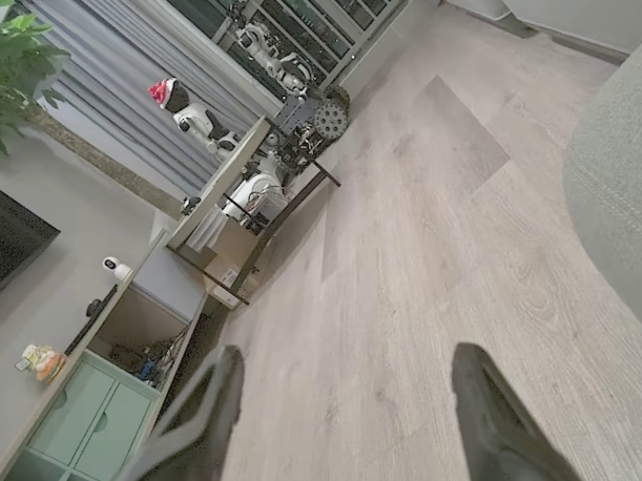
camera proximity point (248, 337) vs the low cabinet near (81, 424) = The low cabinet near (81, 424).
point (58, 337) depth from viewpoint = 2.29 m.
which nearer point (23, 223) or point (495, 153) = Point (495, 153).
